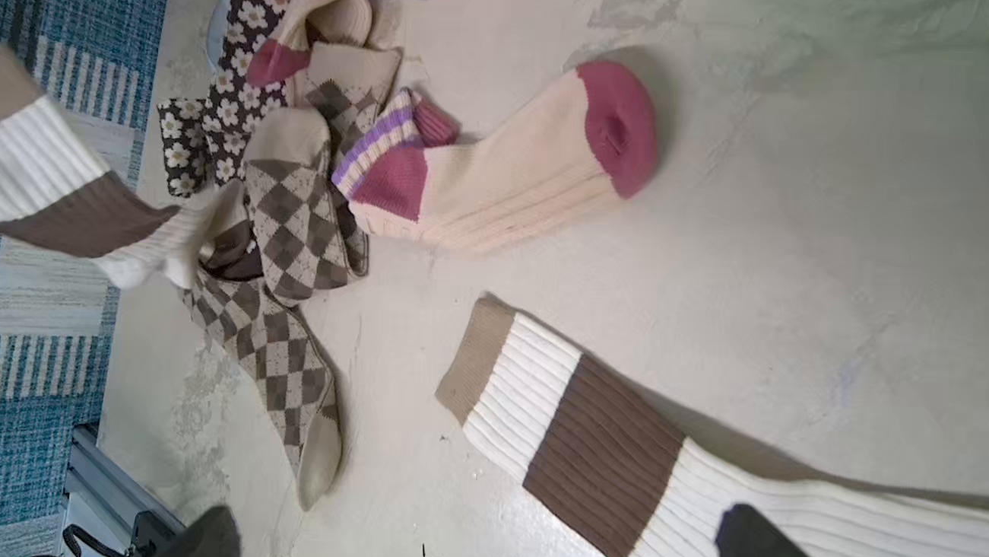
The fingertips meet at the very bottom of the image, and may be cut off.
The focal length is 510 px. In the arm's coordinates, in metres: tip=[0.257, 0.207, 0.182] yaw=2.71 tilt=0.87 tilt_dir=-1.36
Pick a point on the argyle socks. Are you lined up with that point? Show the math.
Argyle socks: at (301, 210)
Spot straight below the gripper: (700, 437)
Gap right in the picture ≈ -0.256 m
Gap up in the picture ≈ 0.131 m
Picture right, in the arm's axes = (cos(yaw), sin(yaw)) = (cos(2.71), sin(2.71)) = (-0.908, 0.418)
Picture up, in the arm's axes = (-sin(yaw), cos(yaw)) = (-0.418, -0.908)
Move = gap right · picture right + gap up · picture up = -0.256 · (-0.908, 0.418) + 0.131 · (-0.418, -0.908) = (0.178, -0.226) m
Goal = tip + move = (0.257, 0.207) + (0.178, -0.226) = (0.435, -0.019) m
Length of the move = √(0.178² + (-0.226)²) = 0.288 m
Lined up (within 0.02 m)? 0.288 ≥ 0.02, so no
